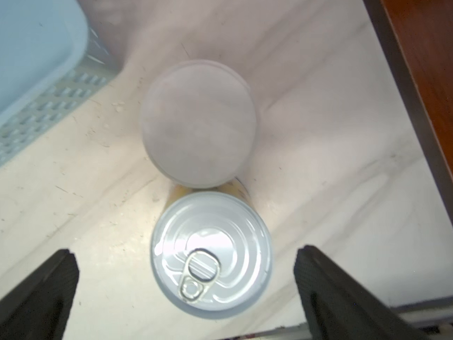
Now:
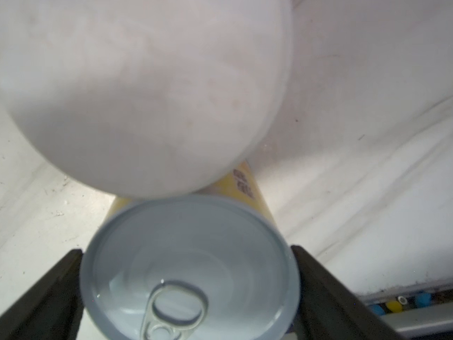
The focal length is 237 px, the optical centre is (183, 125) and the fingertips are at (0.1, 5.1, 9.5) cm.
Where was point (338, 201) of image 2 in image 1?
[313, 230]
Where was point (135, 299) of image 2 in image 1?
[178, 261]
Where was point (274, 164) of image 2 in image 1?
[267, 197]
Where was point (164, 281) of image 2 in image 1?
[195, 249]
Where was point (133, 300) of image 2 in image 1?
[176, 262]
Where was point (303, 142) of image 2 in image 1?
[285, 183]
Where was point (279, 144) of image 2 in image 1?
[269, 182]
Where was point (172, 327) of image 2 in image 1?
[198, 282]
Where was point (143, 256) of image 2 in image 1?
[185, 232]
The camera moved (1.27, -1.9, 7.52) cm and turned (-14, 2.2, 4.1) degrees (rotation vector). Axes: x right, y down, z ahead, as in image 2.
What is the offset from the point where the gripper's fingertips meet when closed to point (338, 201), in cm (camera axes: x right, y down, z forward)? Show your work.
Match in image 1: (313, 230)
Lens distortion: small, but non-square pixels can throw off triangulation
Depth by eye ~ 14.1 cm
Right of the camera ~ 9.3 cm
Down from the camera ~ 4.3 cm
From the fingertips = (right, down, depth) - fingertips = (9.3, 4.3, 14.1) - (0.1, 5.1, 9.5) = (9.2, -0.8, 4.6) cm
Between the fingers? no
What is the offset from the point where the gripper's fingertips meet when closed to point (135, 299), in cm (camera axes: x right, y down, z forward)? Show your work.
Match in image 1: (178, 261)
Lens distortion: small
Corrected for the turn = (178, 261) rotated by (14, -2.2, -4.1) degrees = (177, 193)
Disparity in y = 193 - 299 = -106 px
Pixels from centre = 193 - 125 = 68 px
Depth = (focal length * move down - pixels from centre * move ahead) / disparity = (237 * (-1.9) - 68 * 7.52) / (-106) = (-450.3 - 511.36) / (-106) = -961.66 / (-106) = 9.1 cm
Right of the camera ~ -1.8 cm
Down from the camera ~ 6.2 cm
From the fingertips = (right, down, depth) - fingertips = (-1.8, 6.2, 9.1) - (0.1, 5.1, 9.5) = (-1.9, 1.1, -0.4) cm
Between the fingers? yes
